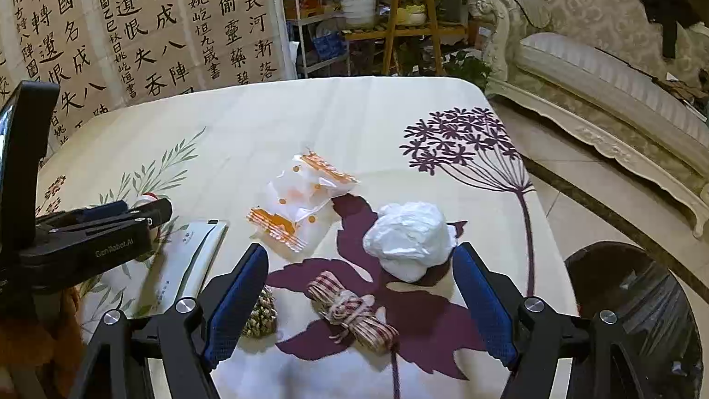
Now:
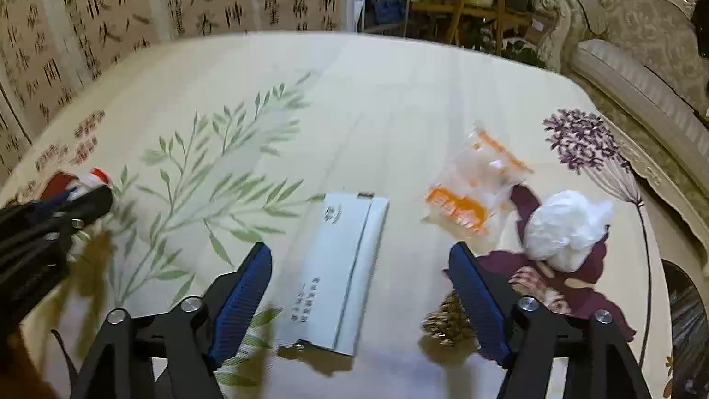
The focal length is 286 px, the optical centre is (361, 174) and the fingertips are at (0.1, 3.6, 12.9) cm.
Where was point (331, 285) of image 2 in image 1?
[169, 296]
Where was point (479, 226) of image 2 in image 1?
[287, 238]
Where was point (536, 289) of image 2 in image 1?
[327, 292]
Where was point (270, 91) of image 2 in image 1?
[173, 148]
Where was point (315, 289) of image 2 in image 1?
[161, 299]
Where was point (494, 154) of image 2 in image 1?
[312, 173]
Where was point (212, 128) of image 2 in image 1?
[132, 183]
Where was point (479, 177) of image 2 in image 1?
[290, 195]
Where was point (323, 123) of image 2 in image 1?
[203, 168]
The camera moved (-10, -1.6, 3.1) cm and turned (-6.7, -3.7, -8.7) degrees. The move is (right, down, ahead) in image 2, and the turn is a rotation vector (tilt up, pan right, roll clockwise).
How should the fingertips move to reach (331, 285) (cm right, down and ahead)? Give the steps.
In image 1: (169, 296)
Lens distortion: too large to triangulate
Depth ≈ 12.1 cm
Right of the camera ≈ -1.3 cm
Down from the camera ≈ 5.0 cm
From the fingertips = (right, down, depth) - fingertips = (-1.3, 5.0, 12.1) - (0.1, 3.6, 12.9) = (-1.4, 1.4, -0.8) cm
Would closing now pinch that exact spot? maybe
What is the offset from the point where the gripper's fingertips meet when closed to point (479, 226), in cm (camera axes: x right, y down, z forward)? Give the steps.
In image 1: (287, 238)
Lens distortion: small
Corrected for the turn = (287, 238) rotated by (6.7, 3.7, 8.7) degrees = (301, 193)
Disparity in x = 301 - 479 = -178 px
Pixels from centre = 301 - 361 = -60 px
Depth = (focal length · move right - pixels from centre · move ahead) / disparity = (286 · (-10) - (-60) · 3.1) / (-178) = (-2860 - (-186)) / (-178) = -2674 / (-178) = 15.0 cm
Right of the camera ≈ 6.7 cm
Down from the camera ≈ 3.0 cm
From the fingertips = (right, down, depth) - fingertips = (6.7, 3.0, 15.0) - (0.1, 3.6, 12.9) = (6.6, -0.6, 2.1) cm
Would closing now pinch that exact spot? no
